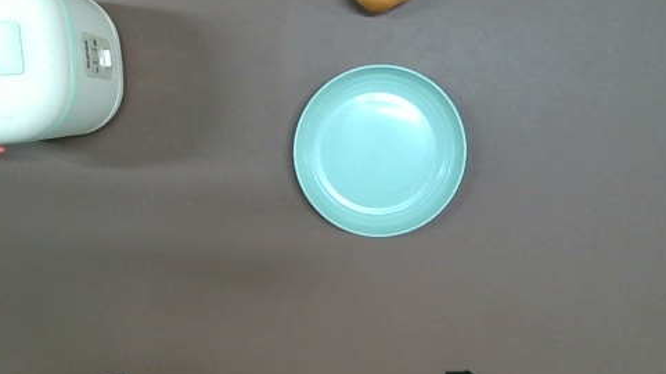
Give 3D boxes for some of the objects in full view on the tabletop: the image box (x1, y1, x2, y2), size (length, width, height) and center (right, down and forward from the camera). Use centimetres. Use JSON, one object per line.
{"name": "turquoise plate", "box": [294, 65, 468, 237], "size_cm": [19.4, 19.4, 2.0], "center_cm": [5.4, -4.1, 63.0]}

